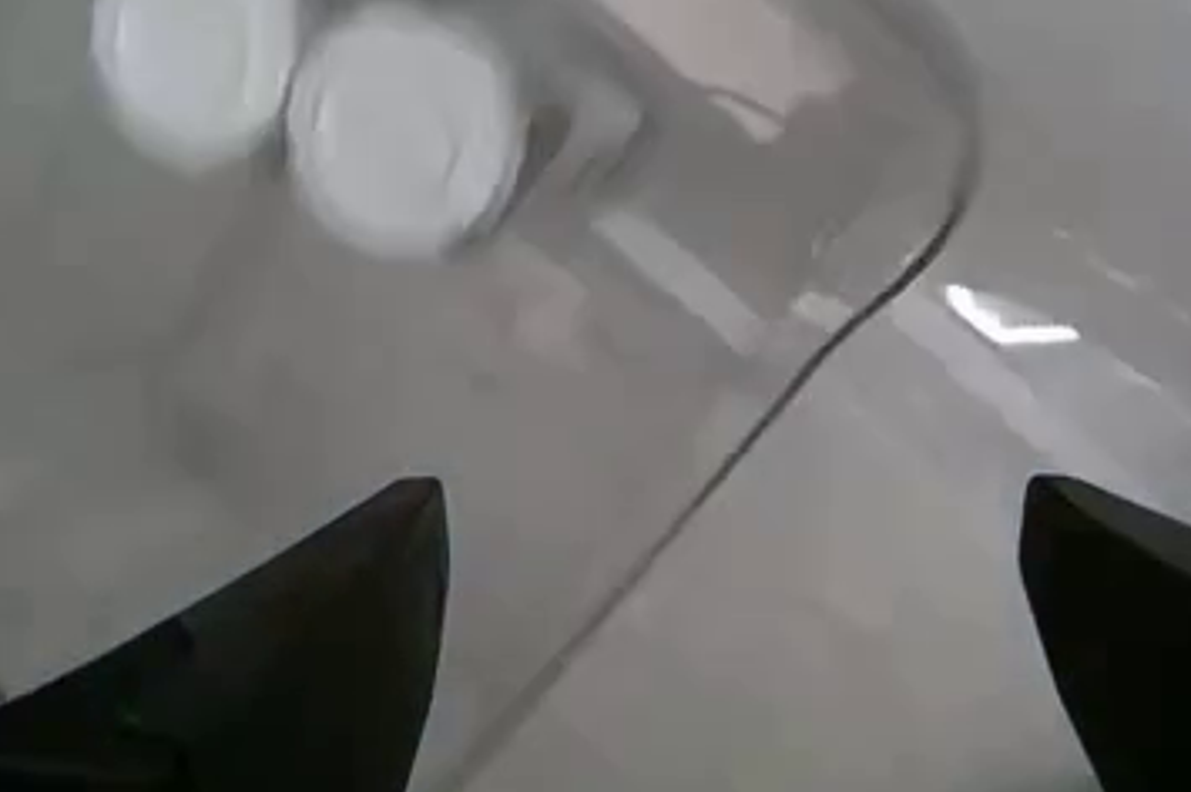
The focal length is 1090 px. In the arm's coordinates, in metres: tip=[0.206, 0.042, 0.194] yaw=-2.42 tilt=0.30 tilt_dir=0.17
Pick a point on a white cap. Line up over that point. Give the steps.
White cap: at (404, 102)
Spot straight below the gripper: (866, 255)
Error right in the picture: about -0.081 m
Error up in the picture: about 0.042 m
Picture right, in the arm's axes = (cos(yaw), sin(yaw)) = (cos(-2.42), sin(-2.42)) = (-0.751, -0.661)
Picture up, in the arm's axes = (-sin(yaw), cos(yaw)) = (0.661, -0.751)
Move = error right * picture right + error up * picture up = -0.081 * (-0.751, -0.661) + 0.042 * (0.661, -0.751) = (0.089, 0.022) m
Goal = tip + move = (0.206, 0.042) + (0.089, 0.022) = (0.295, 0.064) m
Distance to move = sqrt(0.089^2 + 0.022^2) = 0.092 m
Already lined up (within 0.02 m)? 0.092 >= 0.02, so no
